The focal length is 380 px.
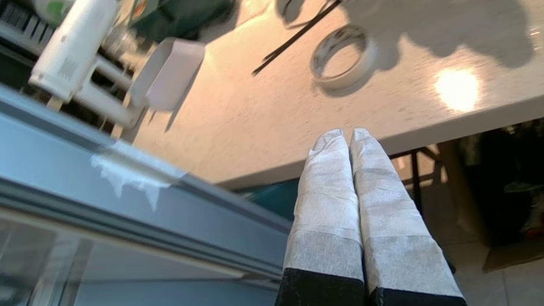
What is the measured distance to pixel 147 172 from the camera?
1.198 feet

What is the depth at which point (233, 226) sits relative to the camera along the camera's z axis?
45.7 centimetres

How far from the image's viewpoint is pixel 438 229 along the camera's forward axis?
46.26 inches

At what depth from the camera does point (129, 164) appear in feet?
1.15

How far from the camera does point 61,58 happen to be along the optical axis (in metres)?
0.73

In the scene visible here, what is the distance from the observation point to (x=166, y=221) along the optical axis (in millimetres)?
379

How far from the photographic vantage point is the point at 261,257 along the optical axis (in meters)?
0.47

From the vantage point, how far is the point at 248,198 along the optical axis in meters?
0.56

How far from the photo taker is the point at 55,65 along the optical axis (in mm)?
727
